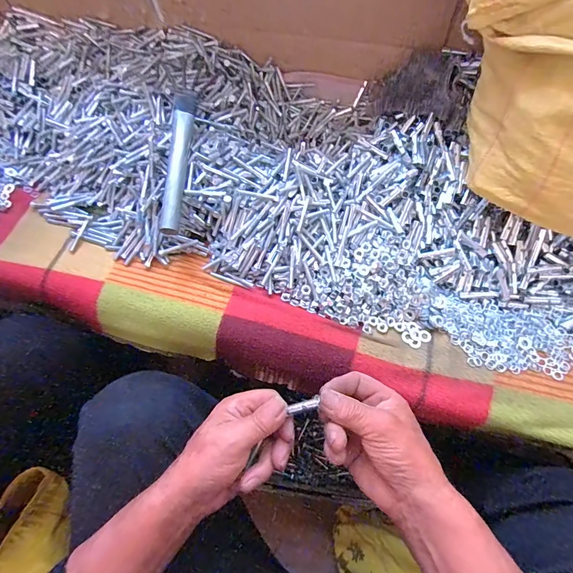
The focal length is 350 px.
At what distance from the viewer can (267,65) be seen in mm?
630

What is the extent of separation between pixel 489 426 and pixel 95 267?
0.572 meters

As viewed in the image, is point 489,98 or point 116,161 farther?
point 116,161

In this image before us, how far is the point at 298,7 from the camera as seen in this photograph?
0.558m

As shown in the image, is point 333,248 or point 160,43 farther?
point 160,43

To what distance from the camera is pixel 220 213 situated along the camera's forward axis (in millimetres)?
502

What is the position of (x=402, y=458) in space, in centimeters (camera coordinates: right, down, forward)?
(9.8, 14.5, 29.5)

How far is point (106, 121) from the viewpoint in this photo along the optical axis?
1.875 ft

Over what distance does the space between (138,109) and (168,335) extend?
1.190ft

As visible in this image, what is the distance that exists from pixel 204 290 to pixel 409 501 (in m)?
0.345

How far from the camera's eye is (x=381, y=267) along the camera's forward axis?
469 mm

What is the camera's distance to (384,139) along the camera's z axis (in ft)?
1.764

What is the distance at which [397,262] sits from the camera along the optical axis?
0.471 metres

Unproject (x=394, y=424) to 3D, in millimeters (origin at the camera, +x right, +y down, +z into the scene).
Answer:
(96, 122, 311)

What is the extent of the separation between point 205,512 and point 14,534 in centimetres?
33.2

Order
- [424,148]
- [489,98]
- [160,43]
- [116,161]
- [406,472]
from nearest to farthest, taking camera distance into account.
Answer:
[406,472]
[489,98]
[424,148]
[116,161]
[160,43]

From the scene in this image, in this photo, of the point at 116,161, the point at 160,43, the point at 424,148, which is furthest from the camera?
the point at 160,43

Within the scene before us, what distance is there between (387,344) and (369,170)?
0.823 ft

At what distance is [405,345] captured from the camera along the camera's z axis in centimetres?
46.3

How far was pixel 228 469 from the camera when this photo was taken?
1.040 feet

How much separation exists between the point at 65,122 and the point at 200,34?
0.269 metres

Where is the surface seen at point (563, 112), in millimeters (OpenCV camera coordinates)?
(292, -183, 360)

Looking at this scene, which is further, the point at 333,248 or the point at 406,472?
the point at 333,248
